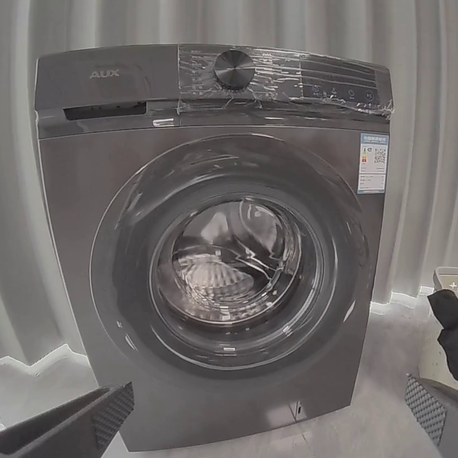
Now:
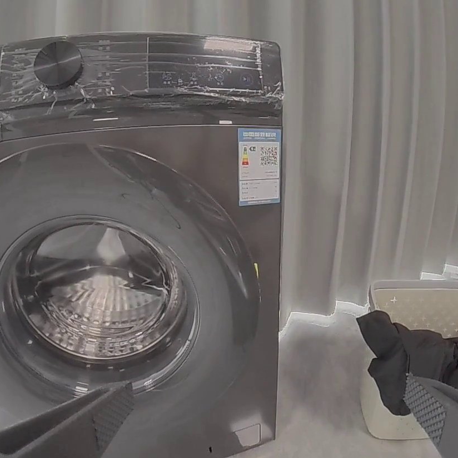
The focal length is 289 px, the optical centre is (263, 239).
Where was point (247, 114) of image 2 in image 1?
[368, 122]
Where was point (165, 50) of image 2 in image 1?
[313, 68]
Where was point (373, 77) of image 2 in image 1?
[432, 87]
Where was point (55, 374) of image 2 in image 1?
[187, 332]
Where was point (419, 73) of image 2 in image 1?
out of view
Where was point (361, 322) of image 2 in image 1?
[431, 298]
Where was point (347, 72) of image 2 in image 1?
[411, 83]
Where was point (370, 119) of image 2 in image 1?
[429, 125]
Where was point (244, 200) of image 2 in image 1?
[361, 189]
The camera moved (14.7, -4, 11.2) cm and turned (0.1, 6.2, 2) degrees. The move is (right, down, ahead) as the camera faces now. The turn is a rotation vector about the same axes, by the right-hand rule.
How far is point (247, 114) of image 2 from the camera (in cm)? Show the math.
Match in image 1: (368, 122)
Lens distortion: too large to triangulate
Estimated depth ≈ 37.6 cm
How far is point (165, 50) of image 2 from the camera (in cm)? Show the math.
Match in image 1: (313, 68)
Lens distortion: too large to triangulate
Estimated depth ≈ 31.3 cm
